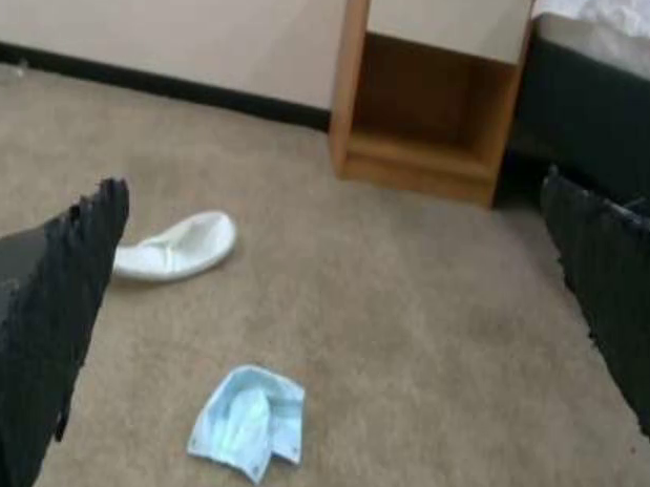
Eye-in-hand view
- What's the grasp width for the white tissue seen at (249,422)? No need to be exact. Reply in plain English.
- 108 mm or so.
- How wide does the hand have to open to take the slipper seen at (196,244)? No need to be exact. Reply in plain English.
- I'd estimate 82 mm.
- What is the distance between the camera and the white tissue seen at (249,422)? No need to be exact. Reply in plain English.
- It's about 558 mm away.
